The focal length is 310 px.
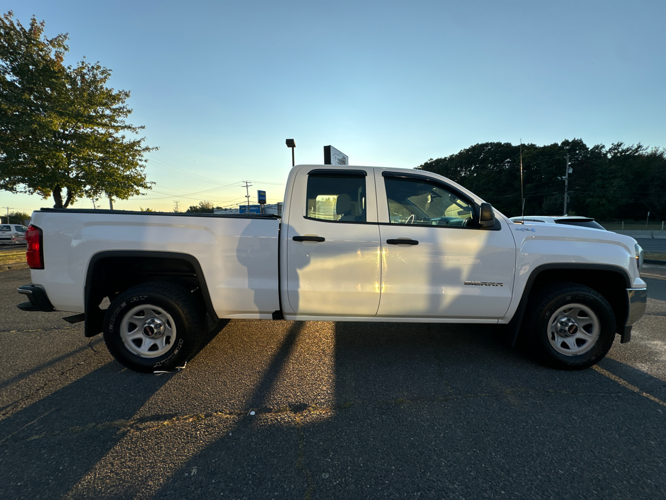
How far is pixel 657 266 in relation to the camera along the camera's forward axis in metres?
10.0

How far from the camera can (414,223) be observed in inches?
119

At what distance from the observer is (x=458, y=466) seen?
5.93ft

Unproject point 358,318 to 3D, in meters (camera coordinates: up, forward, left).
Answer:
(-0.68, 3.04, -0.25)

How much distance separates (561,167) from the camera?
5028 cm

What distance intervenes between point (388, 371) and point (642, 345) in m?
3.20

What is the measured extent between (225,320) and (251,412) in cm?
182

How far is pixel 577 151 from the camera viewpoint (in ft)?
172

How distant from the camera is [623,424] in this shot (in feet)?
7.18

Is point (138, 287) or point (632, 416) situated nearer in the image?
point (632, 416)

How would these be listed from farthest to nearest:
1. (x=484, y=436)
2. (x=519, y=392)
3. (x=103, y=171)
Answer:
(x=103, y=171), (x=519, y=392), (x=484, y=436)

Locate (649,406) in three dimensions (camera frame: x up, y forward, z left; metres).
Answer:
(-1.23, 2.41, -2.49)

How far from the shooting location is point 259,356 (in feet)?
10.7

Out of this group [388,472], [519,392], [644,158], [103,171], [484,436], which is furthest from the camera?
[644,158]

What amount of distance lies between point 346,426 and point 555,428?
4.82ft

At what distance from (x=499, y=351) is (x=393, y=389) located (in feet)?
5.12

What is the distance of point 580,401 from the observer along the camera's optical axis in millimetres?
2480

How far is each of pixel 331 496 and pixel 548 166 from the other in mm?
63019

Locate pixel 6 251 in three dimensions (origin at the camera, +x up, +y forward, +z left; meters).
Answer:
(-0.08, 13.23, 14.12)

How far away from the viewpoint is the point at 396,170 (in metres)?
3.13

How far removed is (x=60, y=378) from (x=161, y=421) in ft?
4.65

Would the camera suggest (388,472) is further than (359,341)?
No

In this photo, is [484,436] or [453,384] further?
[453,384]
